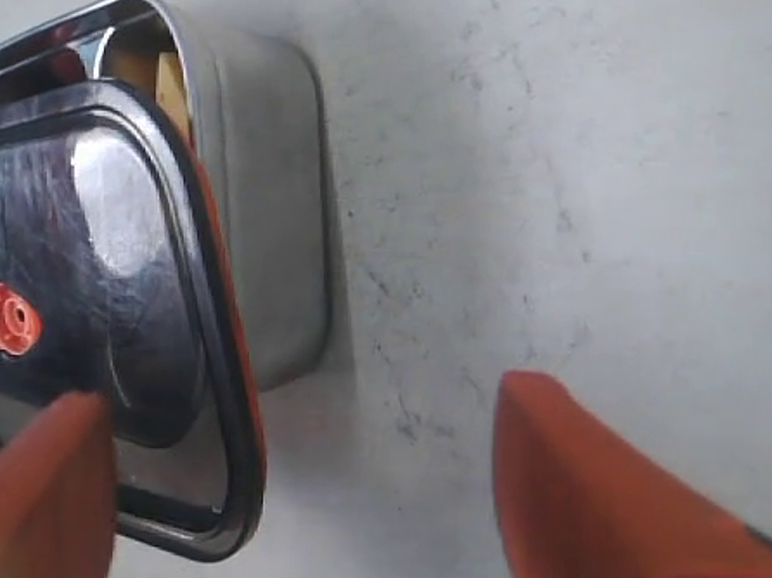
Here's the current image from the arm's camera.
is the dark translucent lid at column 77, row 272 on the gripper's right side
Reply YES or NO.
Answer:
NO
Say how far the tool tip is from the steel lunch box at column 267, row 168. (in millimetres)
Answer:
166 millimetres
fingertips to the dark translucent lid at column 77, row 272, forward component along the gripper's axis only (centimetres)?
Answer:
14.1 centimetres
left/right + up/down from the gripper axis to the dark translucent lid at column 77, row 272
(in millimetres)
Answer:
left: 68 millimetres, down: 34 millimetres
